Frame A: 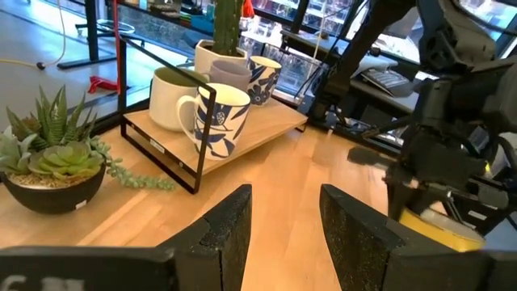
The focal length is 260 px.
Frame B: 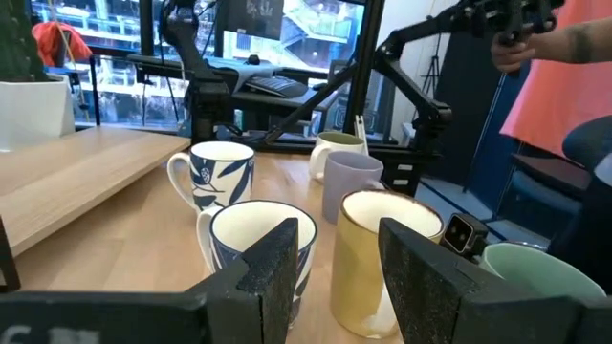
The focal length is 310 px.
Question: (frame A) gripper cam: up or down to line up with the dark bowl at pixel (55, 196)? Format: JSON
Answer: {"result": "down"}

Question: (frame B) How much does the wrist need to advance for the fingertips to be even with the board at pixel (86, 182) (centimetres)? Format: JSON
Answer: {"result_cm": 28}

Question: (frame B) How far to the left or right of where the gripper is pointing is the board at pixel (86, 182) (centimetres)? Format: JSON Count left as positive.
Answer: {"left_cm": 30}

